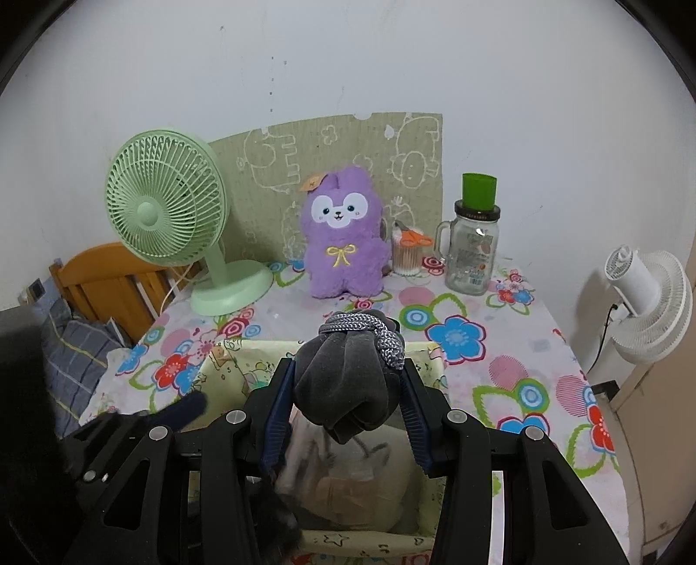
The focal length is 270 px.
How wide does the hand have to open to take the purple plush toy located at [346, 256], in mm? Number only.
119
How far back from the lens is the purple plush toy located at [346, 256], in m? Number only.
0.399
